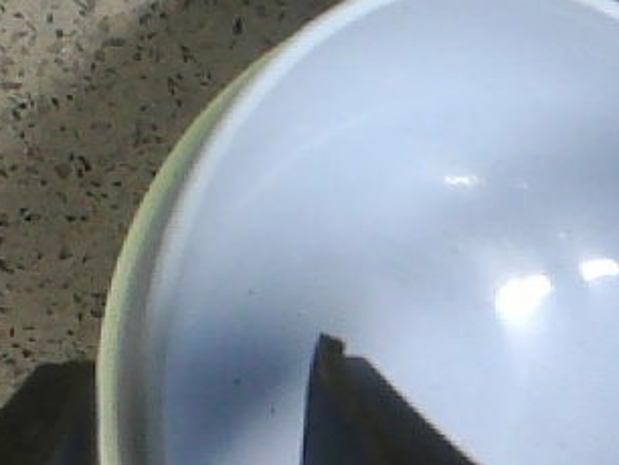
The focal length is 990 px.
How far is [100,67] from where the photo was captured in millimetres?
206

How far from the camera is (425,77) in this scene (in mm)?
174

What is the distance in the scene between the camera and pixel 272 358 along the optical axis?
0.19 metres

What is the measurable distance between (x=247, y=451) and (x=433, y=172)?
64mm

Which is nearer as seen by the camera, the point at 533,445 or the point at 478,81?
the point at 478,81

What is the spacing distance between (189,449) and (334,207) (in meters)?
0.05

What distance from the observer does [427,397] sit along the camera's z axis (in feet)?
0.68

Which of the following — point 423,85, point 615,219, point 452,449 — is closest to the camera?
point 452,449

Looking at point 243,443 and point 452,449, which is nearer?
point 452,449

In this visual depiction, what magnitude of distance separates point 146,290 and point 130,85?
0.09 m

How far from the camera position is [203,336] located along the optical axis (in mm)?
175

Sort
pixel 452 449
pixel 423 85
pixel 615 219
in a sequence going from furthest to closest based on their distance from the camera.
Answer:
pixel 615 219 > pixel 423 85 > pixel 452 449

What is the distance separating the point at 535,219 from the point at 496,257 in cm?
1.1

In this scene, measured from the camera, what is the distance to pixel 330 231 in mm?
193

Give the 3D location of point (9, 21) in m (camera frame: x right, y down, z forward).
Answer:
(-0.063, -0.044, 0.201)

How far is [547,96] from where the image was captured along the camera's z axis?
183mm

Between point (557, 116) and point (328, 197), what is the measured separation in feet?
0.14

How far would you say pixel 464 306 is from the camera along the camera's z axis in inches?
8.21

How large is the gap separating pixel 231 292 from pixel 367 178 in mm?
35

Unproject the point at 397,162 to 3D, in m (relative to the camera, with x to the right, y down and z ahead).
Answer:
(0.017, -0.013, 0.192)

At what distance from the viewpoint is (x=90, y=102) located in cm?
20.6

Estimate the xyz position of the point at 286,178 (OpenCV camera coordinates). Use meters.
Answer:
(-0.004, -0.010, 0.178)
